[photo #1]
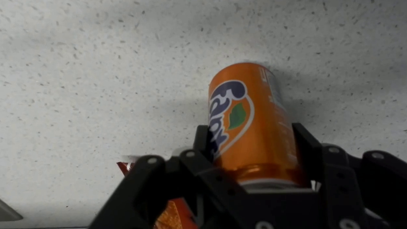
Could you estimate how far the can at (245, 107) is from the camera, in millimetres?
about 143 millimetres
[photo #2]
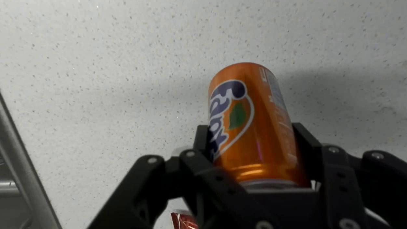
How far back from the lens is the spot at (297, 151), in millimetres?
about 133 millimetres
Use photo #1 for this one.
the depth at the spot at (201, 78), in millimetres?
about 183 millimetres
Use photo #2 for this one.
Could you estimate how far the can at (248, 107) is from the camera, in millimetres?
about 143 millimetres
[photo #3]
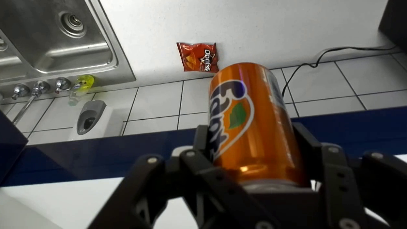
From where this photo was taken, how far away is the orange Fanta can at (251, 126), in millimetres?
about 134 millimetres
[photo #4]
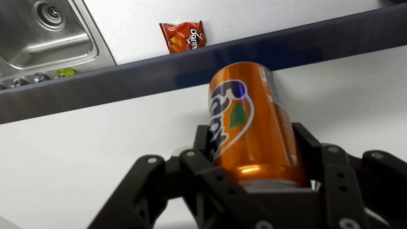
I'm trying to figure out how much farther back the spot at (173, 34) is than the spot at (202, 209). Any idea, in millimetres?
about 709 millimetres
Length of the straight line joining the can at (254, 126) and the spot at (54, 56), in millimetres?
about 1024 millimetres
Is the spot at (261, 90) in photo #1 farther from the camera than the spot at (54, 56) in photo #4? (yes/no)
no
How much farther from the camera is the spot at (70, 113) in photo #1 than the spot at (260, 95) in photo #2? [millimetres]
67 millimetres
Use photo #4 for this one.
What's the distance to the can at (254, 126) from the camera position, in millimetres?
about 131 millimetres
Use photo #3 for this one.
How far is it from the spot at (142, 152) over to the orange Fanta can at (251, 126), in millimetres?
about 237 millimetres
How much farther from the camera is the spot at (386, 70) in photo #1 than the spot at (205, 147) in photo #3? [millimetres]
37 millimetres
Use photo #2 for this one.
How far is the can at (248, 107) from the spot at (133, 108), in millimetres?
about 216 millimetres
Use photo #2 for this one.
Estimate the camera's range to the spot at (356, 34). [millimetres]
about 267 millimetres
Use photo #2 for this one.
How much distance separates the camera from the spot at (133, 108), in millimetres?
about 322 millimetres
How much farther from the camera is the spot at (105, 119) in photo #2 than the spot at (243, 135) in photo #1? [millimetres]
202 millimetres
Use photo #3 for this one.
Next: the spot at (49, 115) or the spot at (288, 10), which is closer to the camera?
the spot at (288, 10)
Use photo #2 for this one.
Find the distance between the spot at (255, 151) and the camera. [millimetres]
about 123 millimetres
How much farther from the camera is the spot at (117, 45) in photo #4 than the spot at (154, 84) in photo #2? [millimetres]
552 millimetres
